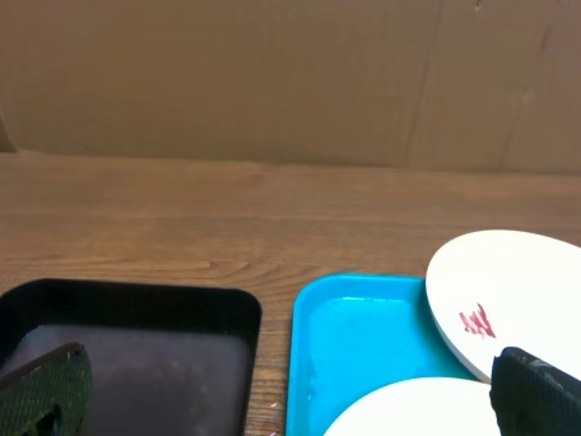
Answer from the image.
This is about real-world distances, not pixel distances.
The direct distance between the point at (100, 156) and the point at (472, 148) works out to 556 millimeters.
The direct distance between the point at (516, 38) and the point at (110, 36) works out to 526 millimeters.
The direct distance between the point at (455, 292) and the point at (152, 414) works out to 244 millimeters.
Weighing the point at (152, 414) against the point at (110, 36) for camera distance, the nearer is the point at (152, 414).
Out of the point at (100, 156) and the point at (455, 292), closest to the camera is the point at (455, 292).
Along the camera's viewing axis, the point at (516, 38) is 518 millimeters out.
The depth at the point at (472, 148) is 603 millimeters.
